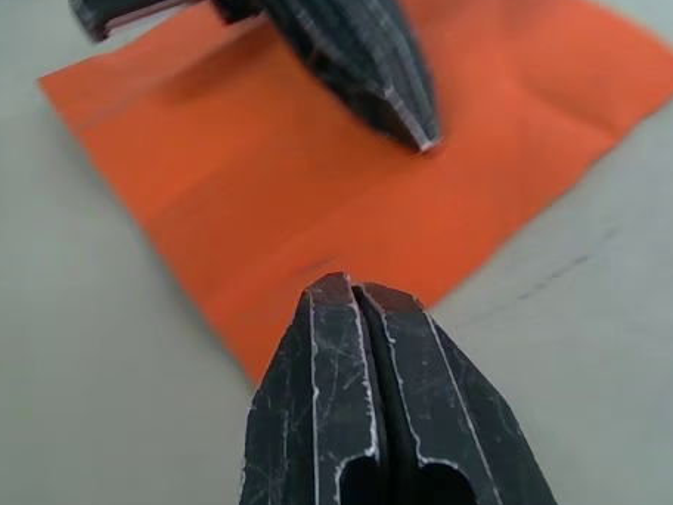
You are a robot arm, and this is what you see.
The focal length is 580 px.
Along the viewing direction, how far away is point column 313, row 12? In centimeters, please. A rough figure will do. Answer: 14cm.
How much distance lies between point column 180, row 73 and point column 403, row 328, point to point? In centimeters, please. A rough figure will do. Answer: It's about 14cm.
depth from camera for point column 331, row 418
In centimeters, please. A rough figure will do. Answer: 6cm.
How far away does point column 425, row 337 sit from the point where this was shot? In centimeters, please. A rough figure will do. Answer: Approximately 7cm.
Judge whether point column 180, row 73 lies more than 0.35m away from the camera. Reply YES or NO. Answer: NO.
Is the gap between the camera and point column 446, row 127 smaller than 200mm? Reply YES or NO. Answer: YES.
